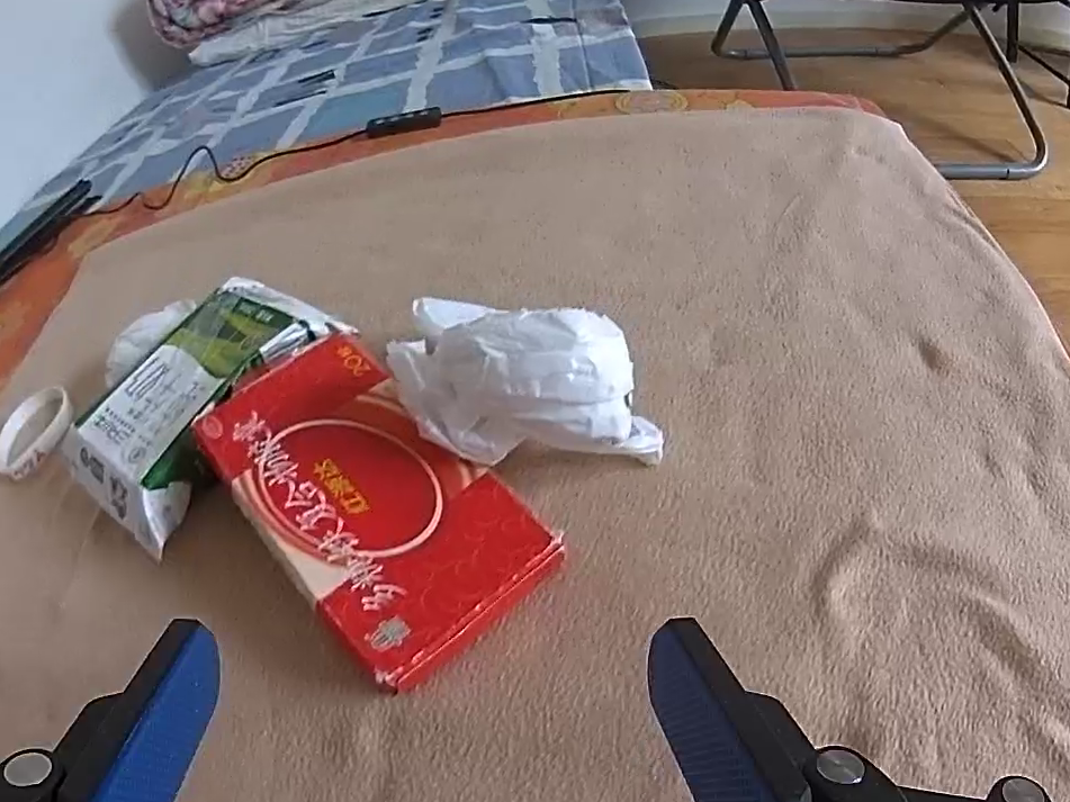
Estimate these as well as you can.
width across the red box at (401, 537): 0.069 meters.
